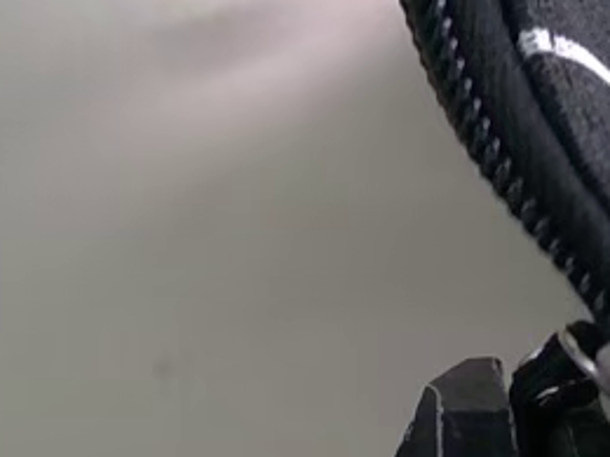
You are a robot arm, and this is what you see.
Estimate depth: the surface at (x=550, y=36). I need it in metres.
0.069 metres
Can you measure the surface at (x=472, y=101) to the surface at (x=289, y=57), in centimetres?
9.5 centimetres
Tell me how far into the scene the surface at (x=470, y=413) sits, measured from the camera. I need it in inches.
2.9 inches
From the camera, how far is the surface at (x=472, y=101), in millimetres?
69 millimetres
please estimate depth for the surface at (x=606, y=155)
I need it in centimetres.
6.6 centimetres
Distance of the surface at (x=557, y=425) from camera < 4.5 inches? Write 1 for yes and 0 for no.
1
